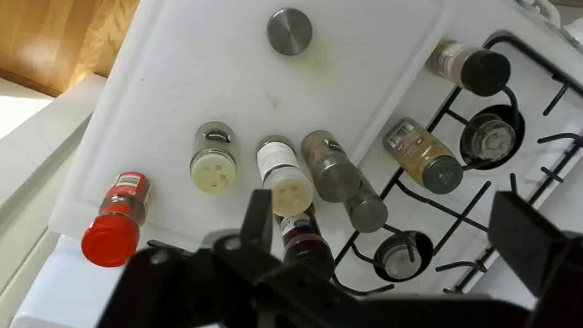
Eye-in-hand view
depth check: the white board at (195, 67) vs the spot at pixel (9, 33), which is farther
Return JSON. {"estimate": "spot at pixel (9, 33)"}
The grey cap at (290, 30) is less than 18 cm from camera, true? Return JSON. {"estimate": false}
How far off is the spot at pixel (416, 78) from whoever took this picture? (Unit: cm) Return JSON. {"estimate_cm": 48.7}
